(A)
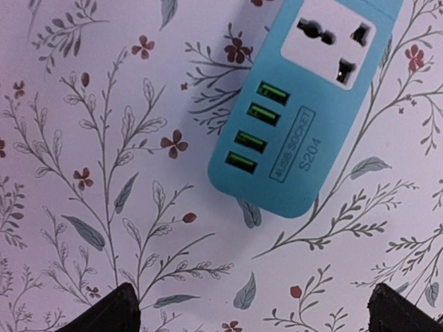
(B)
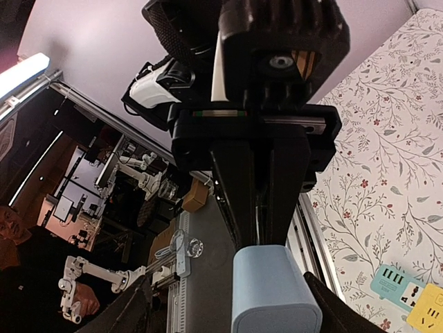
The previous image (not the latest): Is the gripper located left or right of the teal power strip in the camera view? left
